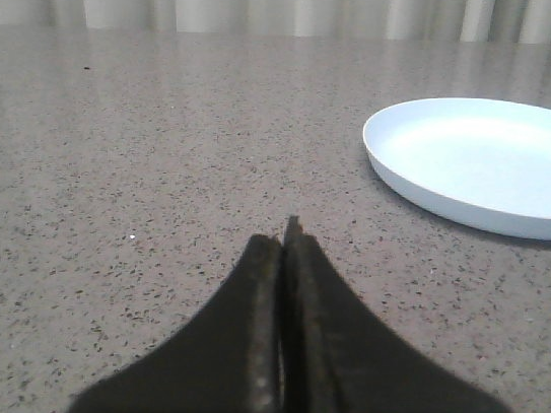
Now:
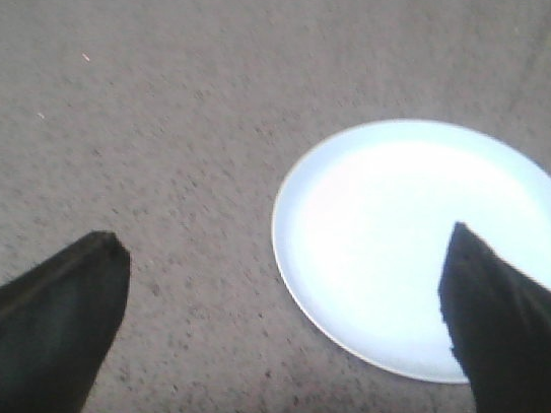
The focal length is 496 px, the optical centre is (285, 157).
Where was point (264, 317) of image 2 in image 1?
[345, 194]
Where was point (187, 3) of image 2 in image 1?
[287, 49]
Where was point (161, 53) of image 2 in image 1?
[263, 67]
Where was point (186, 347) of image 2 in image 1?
[271, 200]
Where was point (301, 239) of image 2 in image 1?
[382, 157]
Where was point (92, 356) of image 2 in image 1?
on the gripper
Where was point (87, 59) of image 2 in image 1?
[202, 64]
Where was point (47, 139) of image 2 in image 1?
[163, 94]
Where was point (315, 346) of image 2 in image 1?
[394, 214]
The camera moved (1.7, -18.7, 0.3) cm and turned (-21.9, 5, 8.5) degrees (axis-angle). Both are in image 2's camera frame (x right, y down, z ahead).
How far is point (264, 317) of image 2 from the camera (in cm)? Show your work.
Same point in image 1: (345, 194)
Lens distortion: small
With the camera's turn undone = (345, 194) rotated by (21.9, -5, -8.5) degrees = (293, -6)
Shift in y = -6 - 317 = -323 px
Pixels from centre = -6 - 157 = -163 px
Depth = (focal length * move down - pixels from centre * move ahead) / shift = (496 * (-18.7) - (-163) * 0.3) / (-323) = (-9275.2 - (-48.9)) / (-323) = -9226.3 / (-323) = 28.6 cm
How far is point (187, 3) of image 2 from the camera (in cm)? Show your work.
Same point in image 1: (287, 49)
Lens distortion: small
With the camera's turn undone = (287, 49) rotated by (21.9, -5, -8.5) degrees = (205, -176)
Shift in y = -176 - 3 = -179 px
Pixels from centre = -176 - 157 = -333 px
Depth = (focal length * move down - pixels from centre * move ahead) / shift = (496 * (-18.7) - (-333) * 0.3) / (-179) = (-9275.2 - (-99.9)) / (-179) = -9175.3 / (-179) = 51.3 cm
